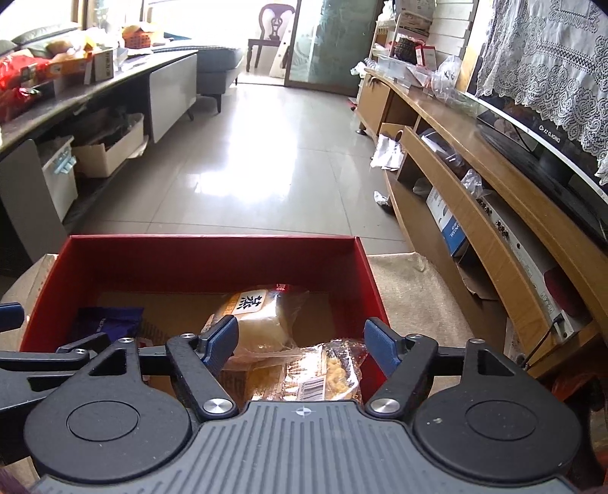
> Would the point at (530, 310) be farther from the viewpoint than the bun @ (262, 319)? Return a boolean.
true
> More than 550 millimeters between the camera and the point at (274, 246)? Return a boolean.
false
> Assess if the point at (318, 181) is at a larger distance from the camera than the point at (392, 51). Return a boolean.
false
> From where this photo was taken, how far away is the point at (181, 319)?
234 millimeters
